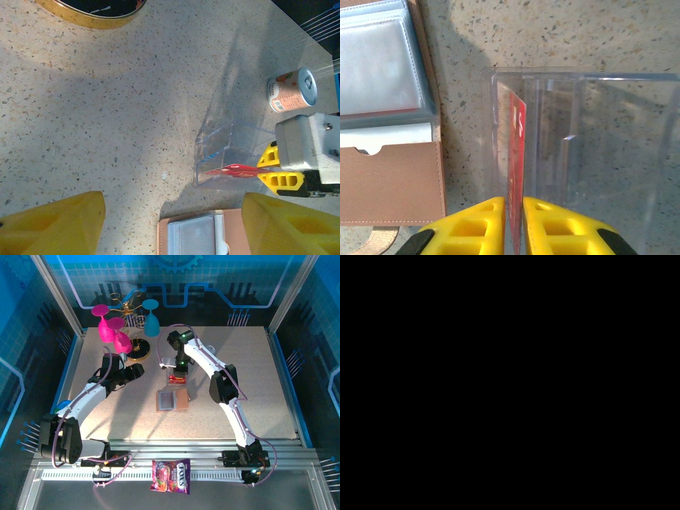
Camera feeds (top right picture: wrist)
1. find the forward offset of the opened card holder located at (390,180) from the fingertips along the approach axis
4.7 centimeters
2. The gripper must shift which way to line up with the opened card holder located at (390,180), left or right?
left
